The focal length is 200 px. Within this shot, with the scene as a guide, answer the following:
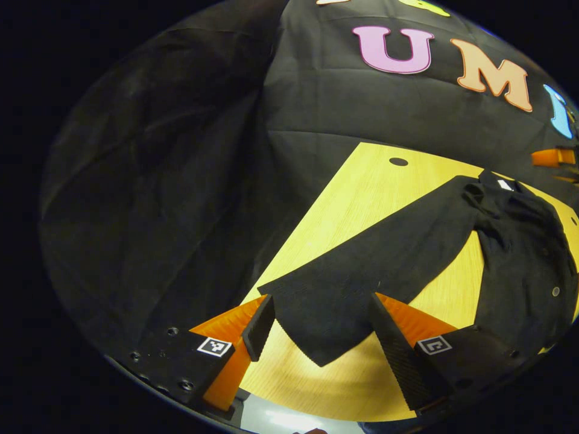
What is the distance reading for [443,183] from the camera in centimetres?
33.0

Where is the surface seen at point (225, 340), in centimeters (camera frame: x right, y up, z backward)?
(-3.8, -7.2, -7.7)

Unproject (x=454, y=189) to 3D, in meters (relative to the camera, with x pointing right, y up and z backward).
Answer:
(0.359, 0.073, -0.301)

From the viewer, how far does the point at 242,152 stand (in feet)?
2.27

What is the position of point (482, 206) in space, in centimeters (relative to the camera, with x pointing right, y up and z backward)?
(36.0, 2.5, -22.2)

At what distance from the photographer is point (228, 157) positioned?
636 millimetres

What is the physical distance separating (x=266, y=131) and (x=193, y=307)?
0.86 m

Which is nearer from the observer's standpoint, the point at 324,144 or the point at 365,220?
the point at 365,220

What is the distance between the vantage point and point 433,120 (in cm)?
44.7

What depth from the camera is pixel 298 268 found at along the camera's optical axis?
22.4cm

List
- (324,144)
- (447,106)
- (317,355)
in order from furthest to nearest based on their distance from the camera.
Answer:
(324,144) > (447,106) > (317,355)

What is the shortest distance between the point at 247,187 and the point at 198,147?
11.95 inches

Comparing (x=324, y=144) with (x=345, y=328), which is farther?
(x=324, y=144)

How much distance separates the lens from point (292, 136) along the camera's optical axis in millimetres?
792

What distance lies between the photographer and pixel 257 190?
840 mm

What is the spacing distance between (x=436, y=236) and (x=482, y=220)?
12.3cm

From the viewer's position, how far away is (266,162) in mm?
850

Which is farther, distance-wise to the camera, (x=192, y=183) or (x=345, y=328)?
(x=192, y=183)

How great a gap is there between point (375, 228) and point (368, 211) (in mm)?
51

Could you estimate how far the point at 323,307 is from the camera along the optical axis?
0.18 metres

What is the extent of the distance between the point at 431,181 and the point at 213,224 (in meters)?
0.67

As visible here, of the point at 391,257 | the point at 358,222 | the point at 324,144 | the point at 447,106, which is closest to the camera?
the point at 391,257

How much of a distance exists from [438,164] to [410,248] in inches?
15.46
